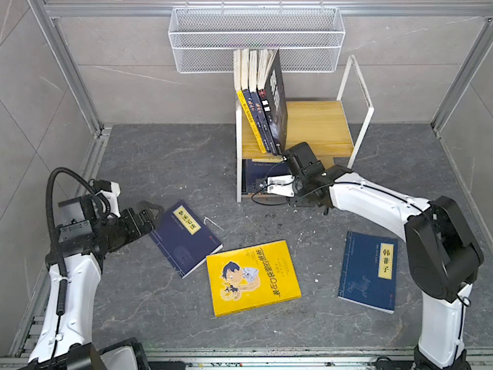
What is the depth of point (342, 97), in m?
1.006
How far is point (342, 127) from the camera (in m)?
0.948
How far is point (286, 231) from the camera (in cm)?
98.4
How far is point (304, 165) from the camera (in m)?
0.753
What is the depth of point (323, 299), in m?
0.865
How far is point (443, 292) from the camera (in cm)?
51.2
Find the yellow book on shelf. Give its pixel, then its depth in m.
(237, 56), 0.802 m
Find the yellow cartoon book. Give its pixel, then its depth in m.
(240, 280), 0.873 m
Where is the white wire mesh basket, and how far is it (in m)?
(201, 34), 0.989 m
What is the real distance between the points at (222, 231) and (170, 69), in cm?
46.0
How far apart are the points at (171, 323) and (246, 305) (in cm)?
17.6
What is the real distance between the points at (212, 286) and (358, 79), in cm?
59.9
